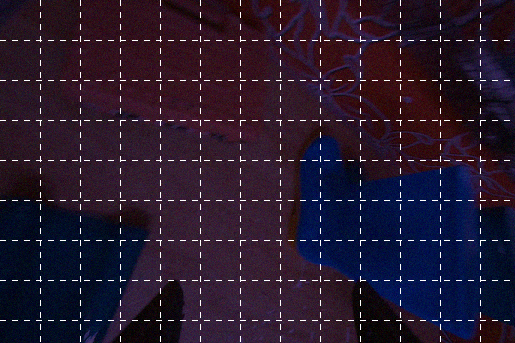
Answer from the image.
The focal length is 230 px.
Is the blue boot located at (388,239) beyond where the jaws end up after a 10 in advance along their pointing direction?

No

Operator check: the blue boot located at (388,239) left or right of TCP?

To line up with the blue boot located at (388,239), the gripper must shift right.

